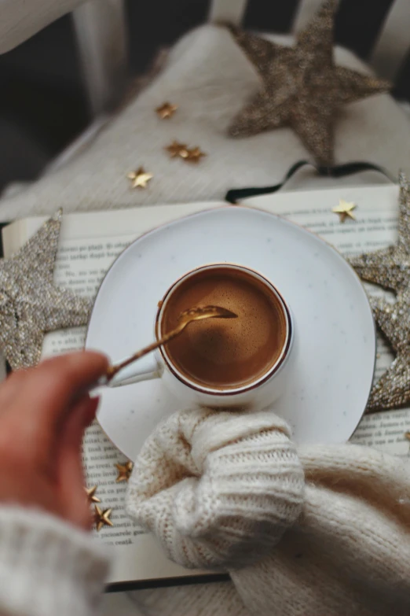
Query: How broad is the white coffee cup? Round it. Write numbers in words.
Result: Seven centimetres
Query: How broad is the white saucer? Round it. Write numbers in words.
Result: Sixteen centimetres
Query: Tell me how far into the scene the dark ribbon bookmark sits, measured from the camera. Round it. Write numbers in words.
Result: Fifty-one centimetres
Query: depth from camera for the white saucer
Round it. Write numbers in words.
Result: Forty-five centimetres
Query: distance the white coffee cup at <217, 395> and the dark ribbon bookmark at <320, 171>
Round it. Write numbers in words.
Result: Twenty centimetres
